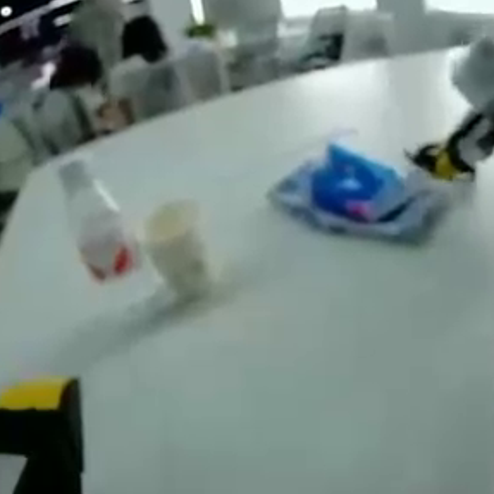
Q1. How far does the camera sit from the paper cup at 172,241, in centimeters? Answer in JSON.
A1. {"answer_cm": 31.3}

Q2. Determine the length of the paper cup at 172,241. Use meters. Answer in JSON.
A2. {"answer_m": 0.097}

